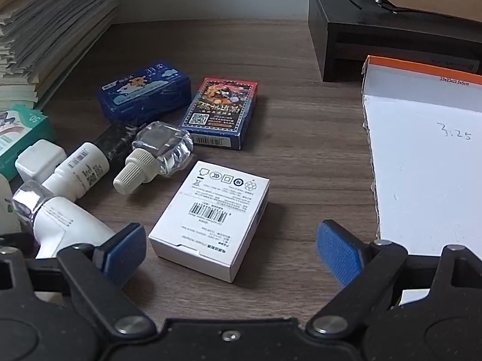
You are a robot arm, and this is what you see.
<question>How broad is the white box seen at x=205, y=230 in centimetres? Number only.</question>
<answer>6.1</answer>
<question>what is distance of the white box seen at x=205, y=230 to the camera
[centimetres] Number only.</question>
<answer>21.3</answer>
